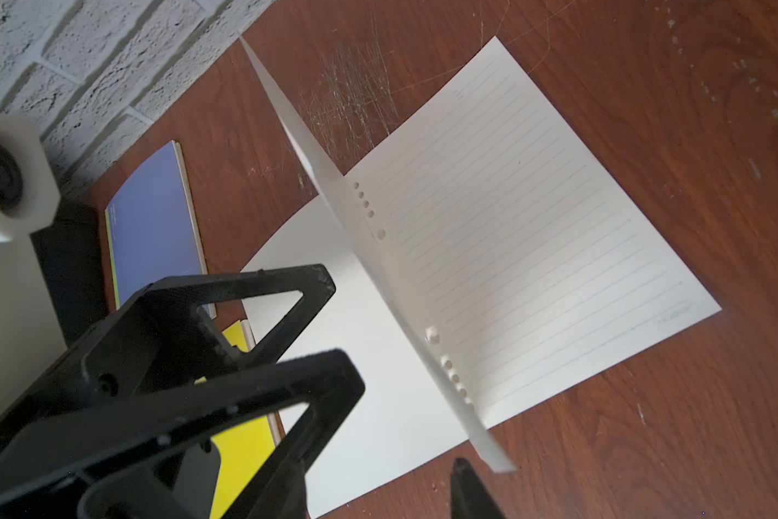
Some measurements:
How far is the purple notebook @ (152, 227) laterally from where the fingertips are? Tell me briefly. Answer: Estimate: 27.0 cm left.
How far is the page @ (553, 284) laterally from where the fingertips are? Tell me briefly. Answer: Estimate: 10.4 cm right.
How far does the hand have to reach forward to get level with the purple notebook @ (152, 227)? Tell me briefly. Answer: Approx. 33.5 cm.
